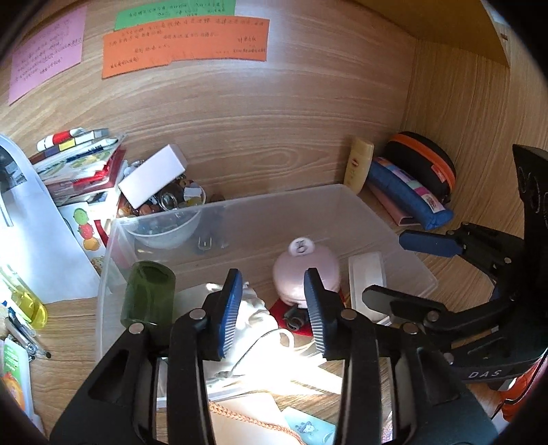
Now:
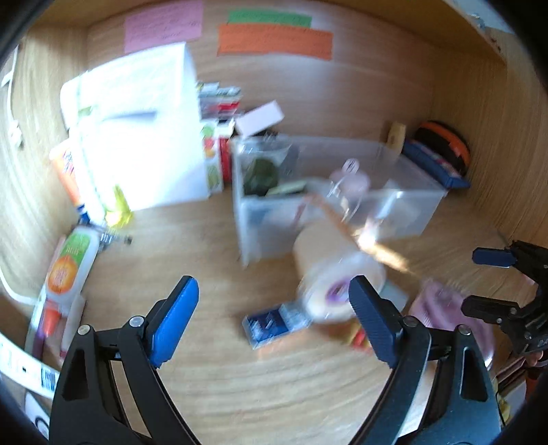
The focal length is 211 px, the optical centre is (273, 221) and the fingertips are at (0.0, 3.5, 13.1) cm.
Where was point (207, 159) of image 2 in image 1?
[89, 251]
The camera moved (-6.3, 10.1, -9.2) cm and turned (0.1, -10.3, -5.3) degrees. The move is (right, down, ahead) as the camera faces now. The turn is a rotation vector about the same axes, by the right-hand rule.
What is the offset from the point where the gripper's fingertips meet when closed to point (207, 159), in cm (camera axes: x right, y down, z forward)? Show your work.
In image 1: (89, 251)
Lens distortion: too large to triangulate
Estimated depth ≈ 27.5 cm
Right of the camera ≈ -9.3 cm
Down from the camera ≈ -8.7 cm
From the fingertips = (right, down, depth) - fingertips = (-9.3, -8.7, 27.5) - (0.0, 3.5, 13.1) = (-9.3, -12.2, 14.4) cm
Between the fingers? no
